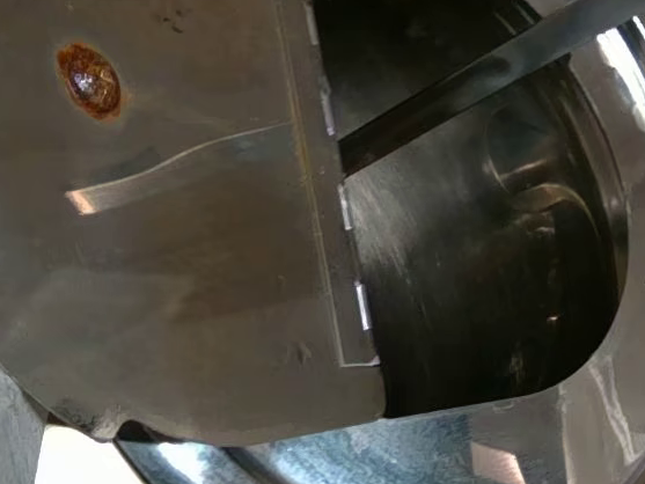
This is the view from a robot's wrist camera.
Input: What depth does the camera see point (154, 148) at in centimeters?
Output: Approximately 15.1 cm.
Input: How far off is point (456, 398) from whoever took this picture in centimeters?
Output: Approximately 18.3 cm.
Input: I'd like the distance from the camera to point (540, 242). (in centimeters)
Output: Approximately 21.8 cm.
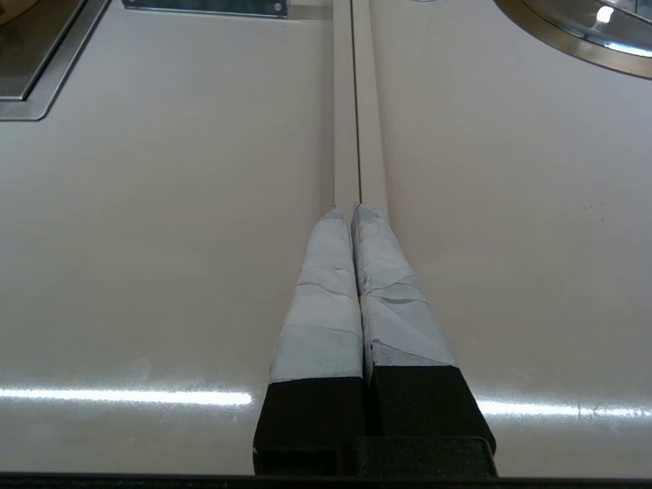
Input: What depth does the camera see point (545, 350) at in centimeters?
Output: Approximately 22.4 cm.
Input: How far off is point (99, 181) from whoever took this picture in centimeters?
Output: Approximately 26.8 cm.
Input: I'd like the distance from the camera to point (107, 415). (in centimeters)
Output: Approximately 19.1 cm.
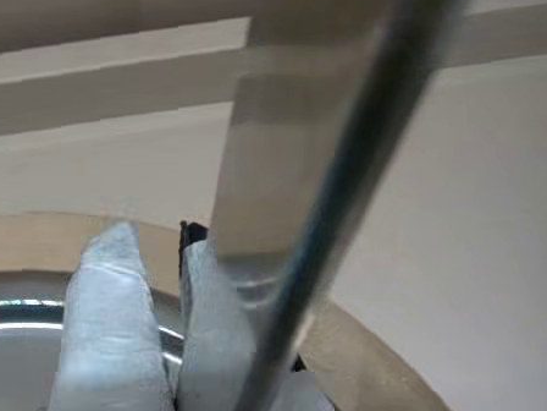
Input: What depth does the camera see point (183, 18) at in centimeters?
Output: Approximately 31.5 cm.
Input: How far off is point (104, 21) from whoever took this picture in centimeters?
Output: Approximately 30.3 cm.
Input: I'd like the distance from the camera to point (532, 403). (in centimeters)
Output: Approximately 26.7 cm.
